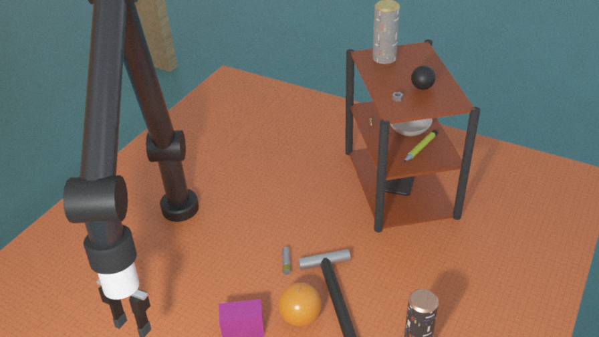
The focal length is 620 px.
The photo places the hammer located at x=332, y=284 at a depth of 1.28 m.
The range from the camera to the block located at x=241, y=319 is 1.18 m.
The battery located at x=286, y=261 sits 1.34 m from the camera.
